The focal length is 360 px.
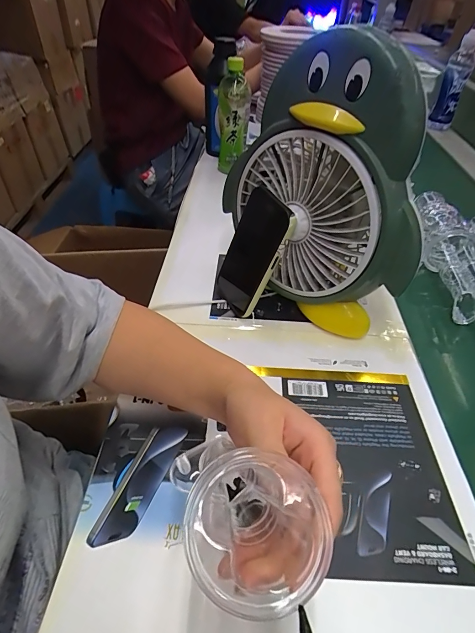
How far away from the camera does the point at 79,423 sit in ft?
1.628

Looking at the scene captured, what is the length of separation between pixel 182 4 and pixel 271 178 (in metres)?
1.085

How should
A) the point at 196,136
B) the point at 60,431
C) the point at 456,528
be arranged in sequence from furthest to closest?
the point at 196,136 → the point at 60,431 → the point at 456,528

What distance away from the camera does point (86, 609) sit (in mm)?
253

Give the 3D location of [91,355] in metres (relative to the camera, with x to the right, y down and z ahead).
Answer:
(-0.140, 0.037, 0.344)

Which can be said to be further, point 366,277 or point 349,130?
point 366,277

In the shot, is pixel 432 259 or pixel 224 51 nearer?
pixel 432 259

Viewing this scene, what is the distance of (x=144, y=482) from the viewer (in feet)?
1.041

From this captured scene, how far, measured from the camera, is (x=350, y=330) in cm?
44.3

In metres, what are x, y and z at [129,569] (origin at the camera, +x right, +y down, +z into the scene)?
(-0.081, 0.190, 0.271)

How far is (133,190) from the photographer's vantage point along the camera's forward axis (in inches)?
49.40

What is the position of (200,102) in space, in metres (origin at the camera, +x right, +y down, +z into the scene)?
(-0.105, -0.605, 1.017)

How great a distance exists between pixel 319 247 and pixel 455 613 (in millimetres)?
330

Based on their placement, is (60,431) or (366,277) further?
(60,431)

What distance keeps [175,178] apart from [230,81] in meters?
0.524

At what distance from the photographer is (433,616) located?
0.259 m

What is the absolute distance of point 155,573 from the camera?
269 millimetres

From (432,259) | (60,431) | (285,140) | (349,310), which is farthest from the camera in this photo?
(432,259)

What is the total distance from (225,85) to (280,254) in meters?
0.512

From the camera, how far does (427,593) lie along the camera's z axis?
266 mm

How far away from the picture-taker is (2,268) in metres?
0.259

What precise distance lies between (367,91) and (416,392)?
0.993 ft

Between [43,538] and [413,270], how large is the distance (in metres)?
0.461
